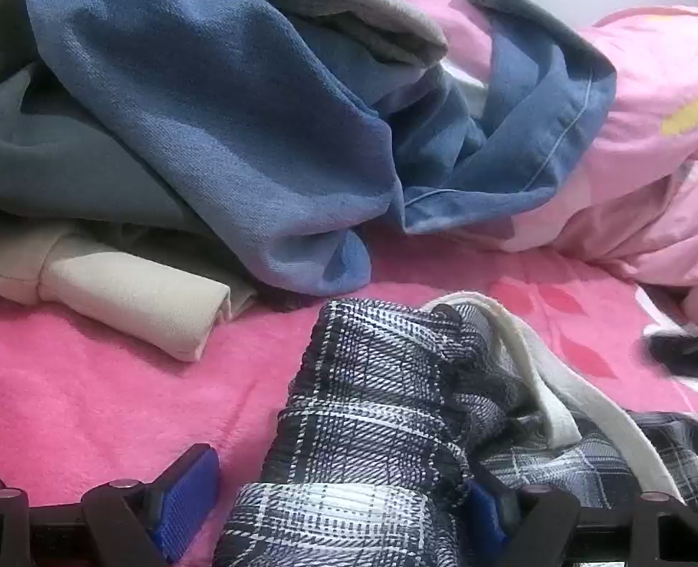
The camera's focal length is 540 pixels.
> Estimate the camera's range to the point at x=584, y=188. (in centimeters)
Roughly 40 cm from the viewpoint.
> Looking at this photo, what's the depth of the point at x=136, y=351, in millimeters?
Depth: 168 mm.
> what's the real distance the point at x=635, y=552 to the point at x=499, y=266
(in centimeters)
Around 38 cm, point to point.
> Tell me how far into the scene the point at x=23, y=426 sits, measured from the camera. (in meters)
The camera is 0.12 m from the point at x=23, y=426.
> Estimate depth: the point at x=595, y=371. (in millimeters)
The point at x=595, y=371 sits about 338 mm away.
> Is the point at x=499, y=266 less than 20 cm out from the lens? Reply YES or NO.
NO
